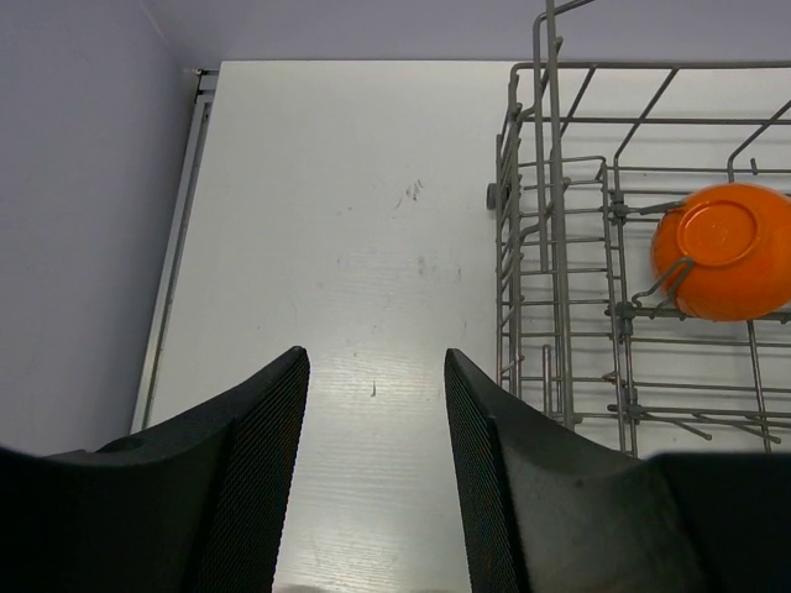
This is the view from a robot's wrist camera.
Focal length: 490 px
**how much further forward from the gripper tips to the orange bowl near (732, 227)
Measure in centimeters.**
19.3

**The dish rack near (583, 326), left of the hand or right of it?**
right

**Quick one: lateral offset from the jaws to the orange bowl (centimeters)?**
25.8 right

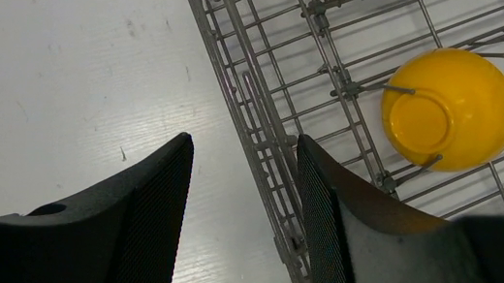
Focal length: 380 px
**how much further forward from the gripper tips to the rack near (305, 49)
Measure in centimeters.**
21.7

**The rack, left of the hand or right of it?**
right

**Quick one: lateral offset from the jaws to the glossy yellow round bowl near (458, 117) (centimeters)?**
15.9 right

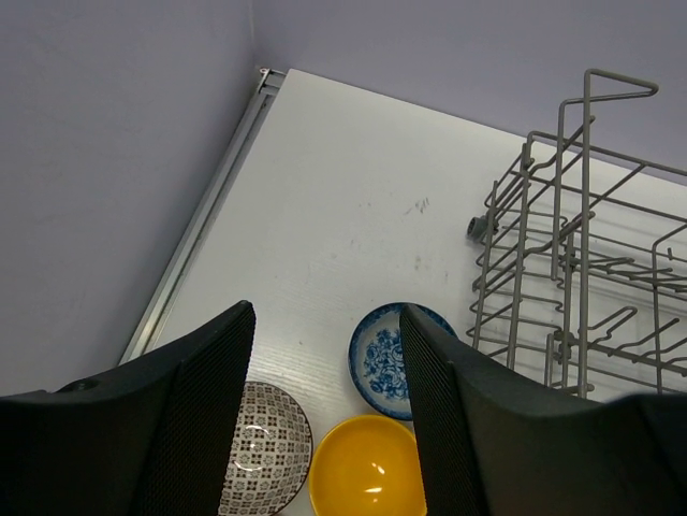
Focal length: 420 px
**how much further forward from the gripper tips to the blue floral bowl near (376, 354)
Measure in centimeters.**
13.7

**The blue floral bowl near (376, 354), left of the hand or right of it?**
right

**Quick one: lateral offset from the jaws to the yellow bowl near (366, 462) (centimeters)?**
3.0 right

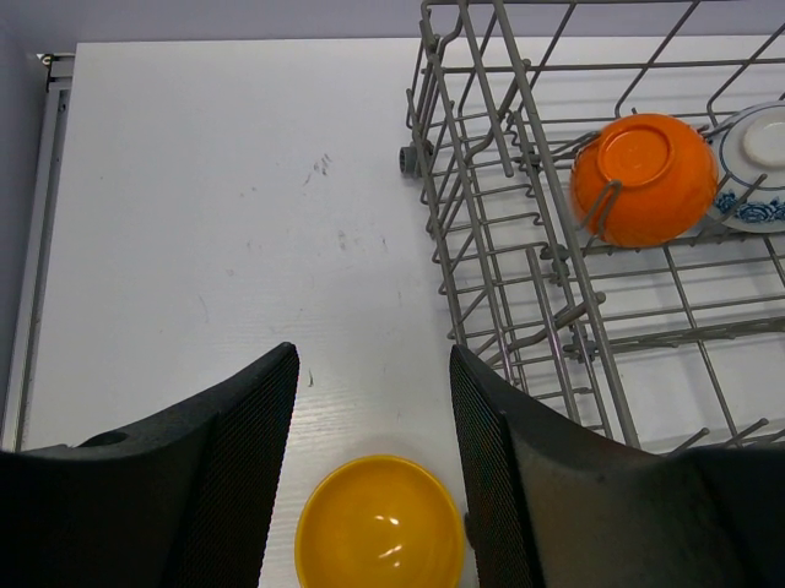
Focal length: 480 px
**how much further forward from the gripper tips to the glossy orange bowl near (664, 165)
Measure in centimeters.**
23.1

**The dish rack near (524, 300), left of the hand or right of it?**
right

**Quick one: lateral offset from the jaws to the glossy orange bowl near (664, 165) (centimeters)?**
21.2 right

